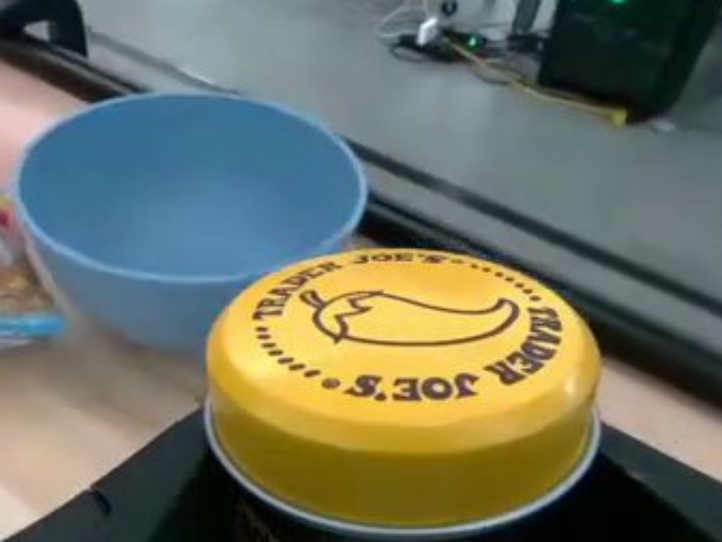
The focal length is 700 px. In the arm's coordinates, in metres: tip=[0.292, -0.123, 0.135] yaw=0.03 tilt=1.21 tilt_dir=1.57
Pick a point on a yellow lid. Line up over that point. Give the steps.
Yellow lid: at (401, 384)
Going straight down, the gripper lands at: (401, 436)
Error right in the image ≈ -0.006 m
Error up in the image ≈ -0.019 m (as if seen from straight overhead; perspective puts the point's pixel above the landing spot)
Image right, in the arm's axes = (cos(yaw), sin(yaw)) = (cos(0.03), sin(0.03)) = (1.000, 0.030)
Image up, in the arm's axes = (-sin(yaw), cos(yaw)) = (-0.030, 1.000)
Move = error right * image right + error up * image up = -0.006 * (1.000, 0.030) + (-0.019) * (-0.030, 1.000) = (-0.005, -0.019) m
Target = tip + move = (0.292, -0.123) + (-0.005, -0.019) = (0.287, -0.142) m
Length of the move = sqrt((-0.005)^2 + (-0.019)^2) = 0.01965 m
Lined up to begin with (within 0.02 m)? 0.01965 < 0.02, so yes
